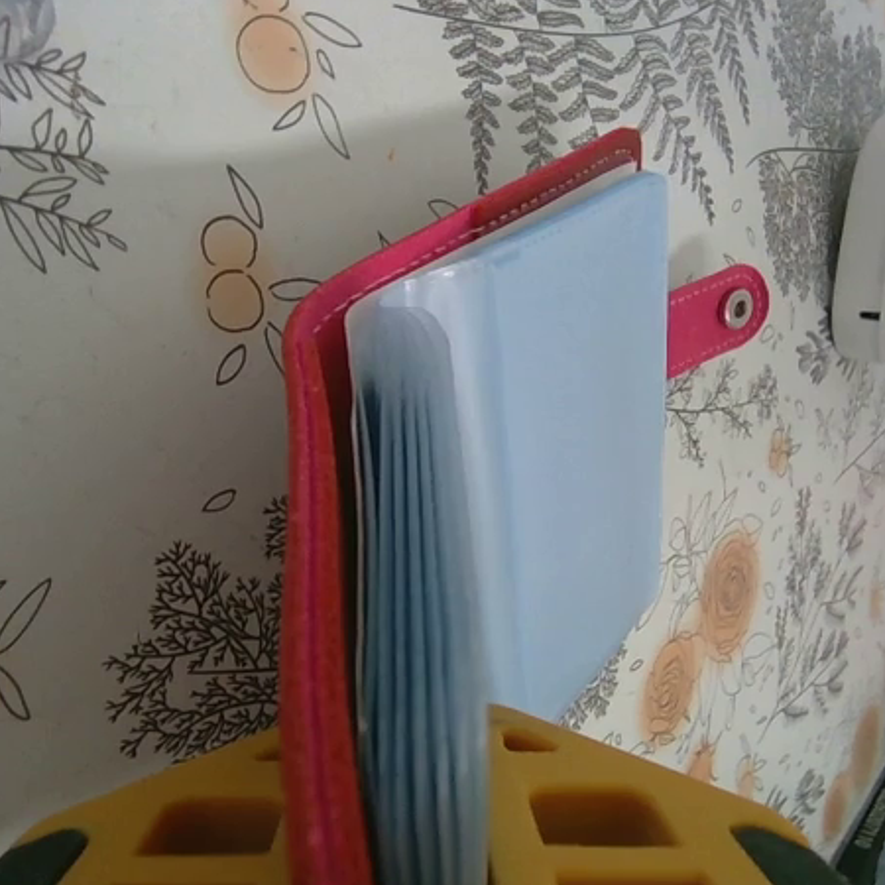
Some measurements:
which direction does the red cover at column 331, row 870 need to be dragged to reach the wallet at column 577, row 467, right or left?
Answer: Right.
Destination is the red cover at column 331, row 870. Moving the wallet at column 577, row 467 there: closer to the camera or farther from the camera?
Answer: Closer.
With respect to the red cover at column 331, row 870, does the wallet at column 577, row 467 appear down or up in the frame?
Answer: Up.
